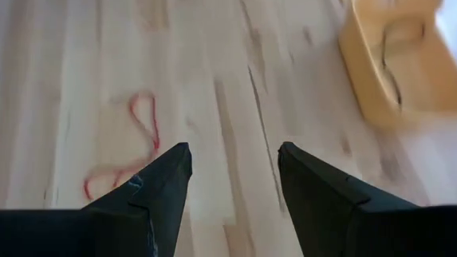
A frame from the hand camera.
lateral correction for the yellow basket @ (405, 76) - Right 8.4 in.
